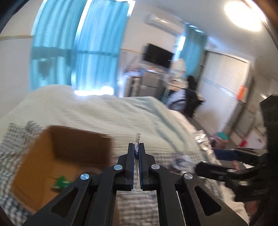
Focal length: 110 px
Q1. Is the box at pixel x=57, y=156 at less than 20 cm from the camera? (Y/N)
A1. N

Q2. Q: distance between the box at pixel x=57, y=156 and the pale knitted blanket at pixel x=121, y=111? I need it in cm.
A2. 49.3 cm

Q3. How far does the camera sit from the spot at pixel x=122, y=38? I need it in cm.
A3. 178.7 cm

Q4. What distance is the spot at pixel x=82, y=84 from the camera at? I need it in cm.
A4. 219.1 cm

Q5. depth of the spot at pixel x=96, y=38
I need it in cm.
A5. 167.8 cm

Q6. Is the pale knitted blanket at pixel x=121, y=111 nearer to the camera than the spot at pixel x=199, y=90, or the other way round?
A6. the pale knitted blanket at pixel x=121, y=111

